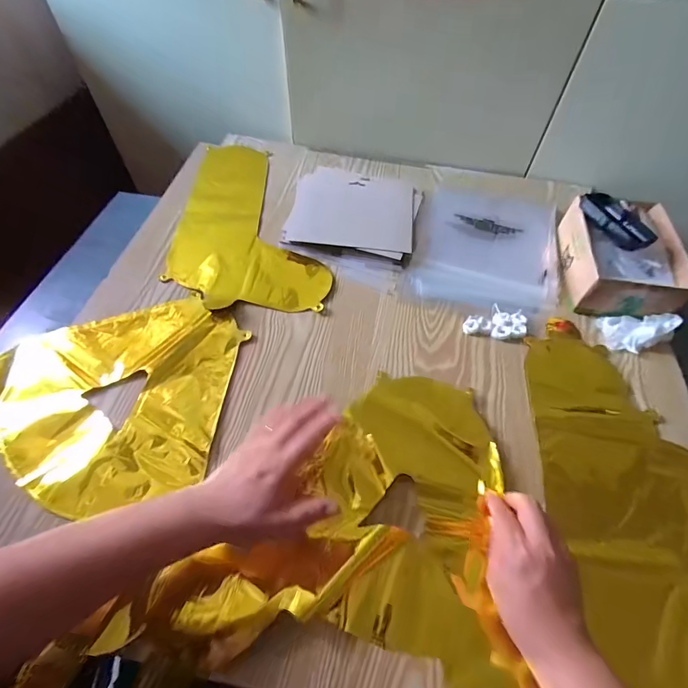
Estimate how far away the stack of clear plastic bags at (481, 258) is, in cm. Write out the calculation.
Edges: (406, 269), (558, 268)
Physical span ≈ 24.5 cm
Span in pixels = √((558 − 406)² + (269 − 268)²) = 152 px
Focal length ≈ 380 px
Depth = focal length × physical span ÷ span in pixels = 380 × 24.5 ÷ 152 = 61.2 cm
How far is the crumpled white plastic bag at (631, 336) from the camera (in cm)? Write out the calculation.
Edges: (591, 326), (682, 322)
Physical span ≈ 12.0 cm
Span in pixels = √((682 − 591)² + (326 − 322)²) = 91 px
Depth = focal length × physical span ÷ span in pixels = 380 × 12.0 ÷ 91 = 50.1 cm
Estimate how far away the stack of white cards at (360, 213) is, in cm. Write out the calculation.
Edges: (293, 203), (414, 223)
Physical span ≈ 20.3 cm
Span in pixels = √((414 − 293)² + (223 − 203)²) = 123 px
Depth = focal length × physical span ÷ span in pixels = 380 × 20.3 ÷ 123 = 62.7 cm
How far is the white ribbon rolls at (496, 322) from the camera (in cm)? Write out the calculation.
Edges: (463, 322), (527, 333)
Physical span ≈ 9.0 cm
Span in pixels = √((527 − 463)² + (333 − 322)²) = 65 px
Depth = focal length × physical span ÷ span in pixels = 380 × 9.0 ÷ 65 = 52.6 cm
